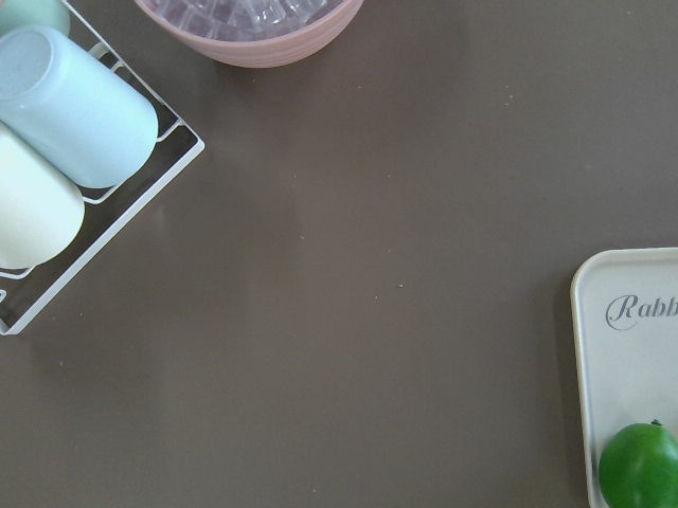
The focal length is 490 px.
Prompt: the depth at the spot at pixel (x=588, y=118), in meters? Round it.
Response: Approximately 0.41 meters.

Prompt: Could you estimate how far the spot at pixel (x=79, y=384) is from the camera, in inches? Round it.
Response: Approximately 16 inches.

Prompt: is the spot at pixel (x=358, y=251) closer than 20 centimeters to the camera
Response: No.

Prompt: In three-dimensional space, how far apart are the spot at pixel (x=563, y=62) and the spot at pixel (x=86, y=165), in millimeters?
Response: Approximately 378 millimeters.

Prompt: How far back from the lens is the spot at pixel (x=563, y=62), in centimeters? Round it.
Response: Approximately 41 centimeters.

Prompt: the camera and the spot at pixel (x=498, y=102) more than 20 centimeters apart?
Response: Yes.

